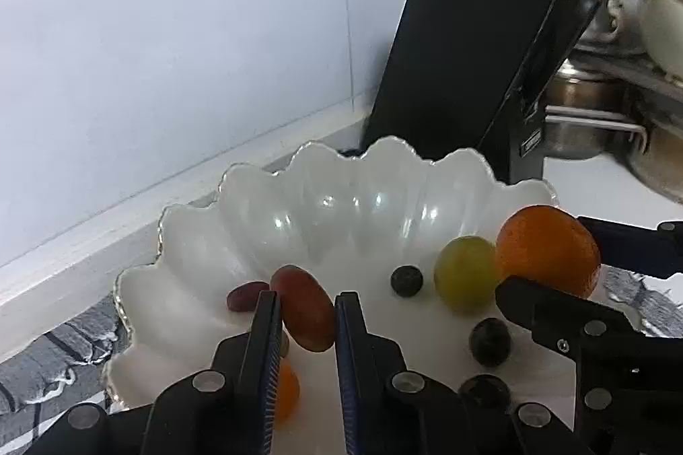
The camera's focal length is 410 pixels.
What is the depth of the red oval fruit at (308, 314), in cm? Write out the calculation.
Physical span ≈ 2.8 cm
Opposite edges: (290, 265), (322, 351)
Apparent span = √((322 - 290)² + (351 - 265)²) = 92 px
Depth = focal length · physical span / apparent span = 410 · 2.8 / 92 = 12.5 cm
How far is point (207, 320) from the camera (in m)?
0.24
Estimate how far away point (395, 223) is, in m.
0.30
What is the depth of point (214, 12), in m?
0.28
